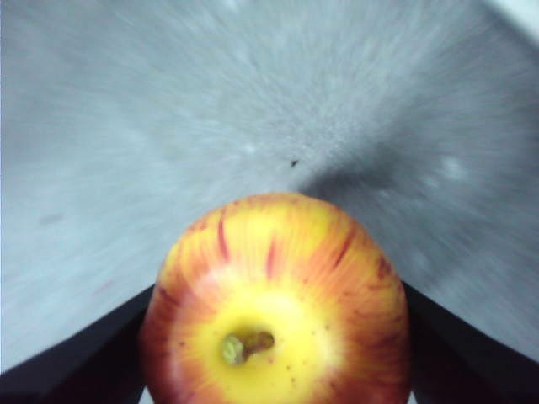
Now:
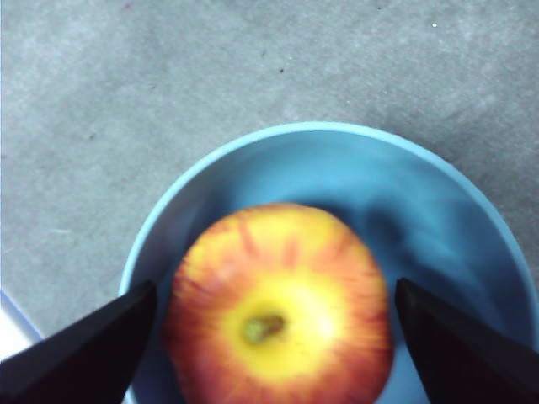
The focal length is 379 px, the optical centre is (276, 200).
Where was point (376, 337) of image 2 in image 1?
moved
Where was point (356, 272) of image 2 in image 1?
moved
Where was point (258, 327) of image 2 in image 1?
moved
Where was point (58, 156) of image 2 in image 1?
out of view
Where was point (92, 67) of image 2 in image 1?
hidden
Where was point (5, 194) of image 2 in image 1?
out of view
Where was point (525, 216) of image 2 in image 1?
out of view
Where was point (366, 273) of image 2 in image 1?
moved
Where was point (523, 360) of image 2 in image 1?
on the gripper
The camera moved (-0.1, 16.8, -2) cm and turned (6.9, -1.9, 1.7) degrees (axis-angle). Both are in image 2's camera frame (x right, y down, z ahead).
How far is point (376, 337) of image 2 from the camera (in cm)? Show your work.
In image 1: it moved, so can't triangulate
Depth ≈ 9.9 cm
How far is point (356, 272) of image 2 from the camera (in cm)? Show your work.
In image 1: it moved, so can't triangulate
Depth ≈ 10.2 cm
